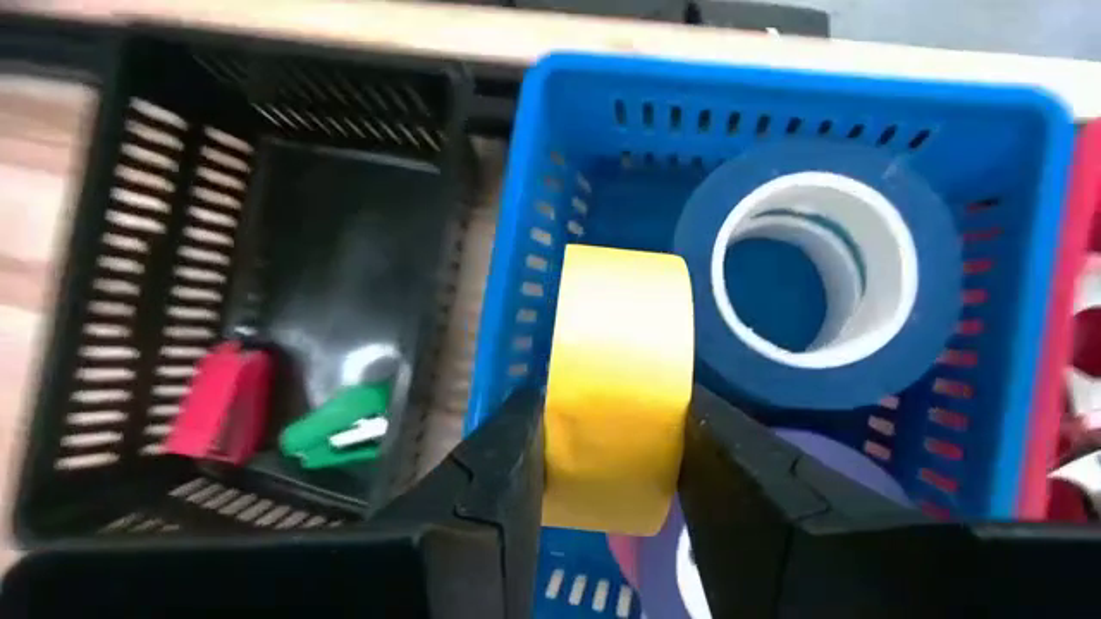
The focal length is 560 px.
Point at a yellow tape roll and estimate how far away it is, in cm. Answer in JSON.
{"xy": [615, 387], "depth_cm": 9.2}
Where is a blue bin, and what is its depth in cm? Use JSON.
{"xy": [523, 258], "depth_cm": 13.6}
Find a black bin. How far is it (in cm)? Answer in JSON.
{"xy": [155, 128], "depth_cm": 16.7}
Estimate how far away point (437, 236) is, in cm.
13.4
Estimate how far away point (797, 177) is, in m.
0.118
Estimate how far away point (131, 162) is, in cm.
16.4
